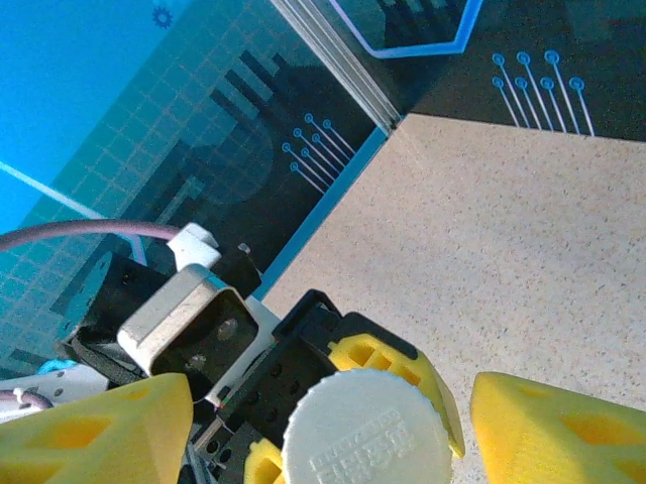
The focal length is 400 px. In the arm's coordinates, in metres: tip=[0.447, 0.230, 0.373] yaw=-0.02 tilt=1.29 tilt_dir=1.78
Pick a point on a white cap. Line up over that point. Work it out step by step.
White cap: at (361, 428)
Where the gripper would land: (353, 404)
Offset right in the picture ≈ 0.000 m
Offset up in the picture ≈ -0.005 m
Picture right, in the arm's axes = (cos(yaw), sin(yaw)) = (cos(-0.02), sin(-0.02)) = (1.000, -0.020)
Picture up, in the arm's axes = (-sin(yaw), cos(yaw)) = (0.020, 1.000)
Move = offset right * picture right + offset up * picture up = 0.000 * (1.000, -0.020) + (-0.005) * (0.020, 1.000) = (0.000, -0.005) m
New position = tip + move = (0.447, 0.230) + (0.000, -0.005) = (0.447, 0.225) m
Distance to move = sqrt(0.000^2 + (-0.005)^2) = 0.005 m
Lined up already (within 0.02 m)? 0.005 < 0.02, so yes
